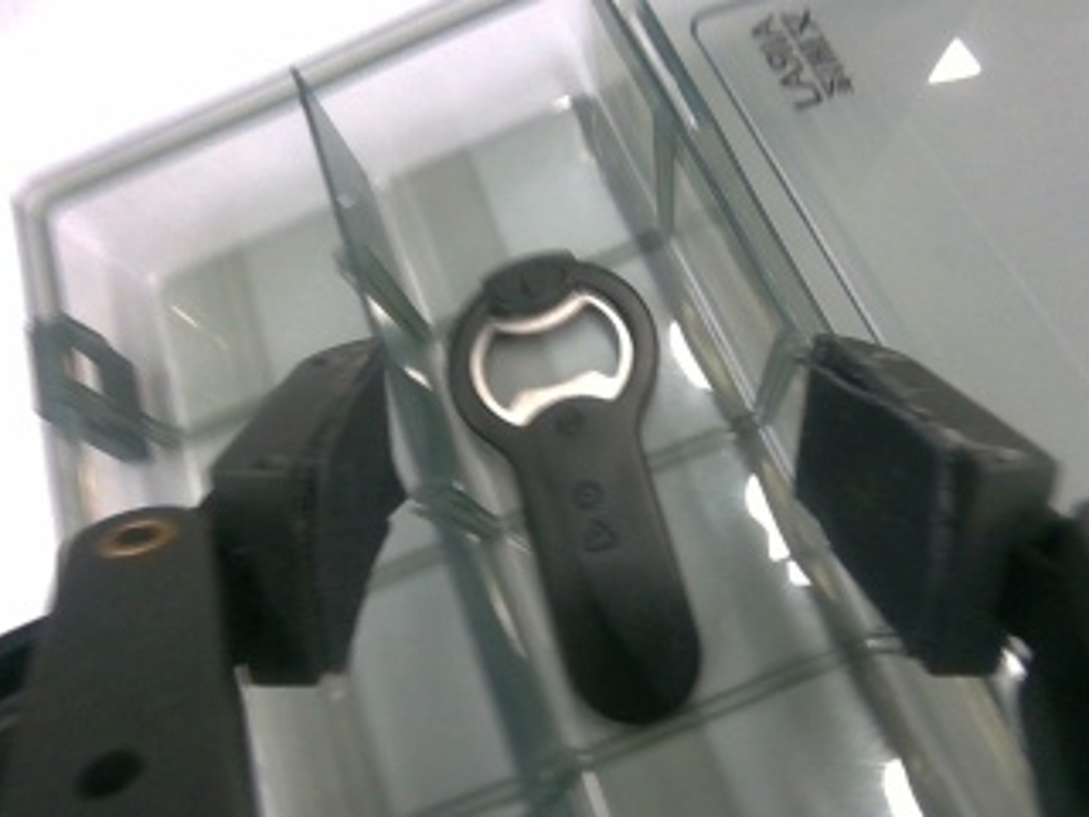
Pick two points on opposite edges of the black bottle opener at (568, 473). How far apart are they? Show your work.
Real size ≈ 9.8 cm
Opposite edges: (538, 257), (601, 708)
Size in the image = √((601 - 538)² + (708 - 257)²) = 455 px
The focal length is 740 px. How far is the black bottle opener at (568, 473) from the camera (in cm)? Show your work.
Depth = focal length × real size / size in the image = 740 × 9.8 / 455 = 15.9 cm
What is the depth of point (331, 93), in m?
0.206
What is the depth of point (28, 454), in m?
0.187
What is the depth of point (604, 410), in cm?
15.5
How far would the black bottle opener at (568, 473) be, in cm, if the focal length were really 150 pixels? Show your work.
Depth = focal length × real size / size in the image = 150 × 9.8 / 455 = 3.2 cm
